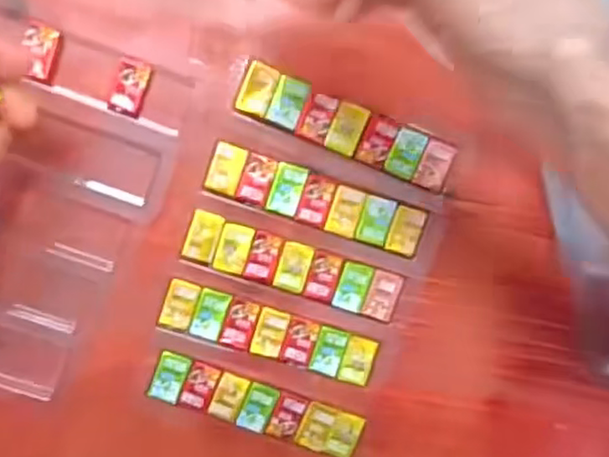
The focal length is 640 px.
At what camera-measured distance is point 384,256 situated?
1.142 feet

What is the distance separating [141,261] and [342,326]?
113 mm

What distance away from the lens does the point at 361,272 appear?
1.138 feet

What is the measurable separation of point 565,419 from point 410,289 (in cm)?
13.0

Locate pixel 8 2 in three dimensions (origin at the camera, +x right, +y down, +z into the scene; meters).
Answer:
(-0.149, -0.114, 0.321)

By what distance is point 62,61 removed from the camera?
328 mm

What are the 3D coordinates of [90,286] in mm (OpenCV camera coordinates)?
(-112, 30, 331)

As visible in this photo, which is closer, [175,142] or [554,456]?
[175,142]

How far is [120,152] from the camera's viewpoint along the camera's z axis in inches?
12.97

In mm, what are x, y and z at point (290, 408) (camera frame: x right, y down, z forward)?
(-8, 99, 348)

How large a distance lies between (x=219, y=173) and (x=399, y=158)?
0.10 metres

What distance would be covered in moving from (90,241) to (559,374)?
0.902 ft

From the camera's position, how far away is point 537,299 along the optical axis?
14.35 inches

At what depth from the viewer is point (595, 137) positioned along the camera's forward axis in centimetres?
19.5

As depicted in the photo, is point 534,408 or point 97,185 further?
point 534,408

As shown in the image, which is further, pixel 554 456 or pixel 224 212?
pixel 554 456

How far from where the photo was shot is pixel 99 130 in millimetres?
329

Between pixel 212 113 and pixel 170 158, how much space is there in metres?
0.03

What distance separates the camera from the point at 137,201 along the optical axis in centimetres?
32.8

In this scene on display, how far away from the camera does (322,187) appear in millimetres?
341

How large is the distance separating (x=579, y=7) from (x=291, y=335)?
0.720 ft
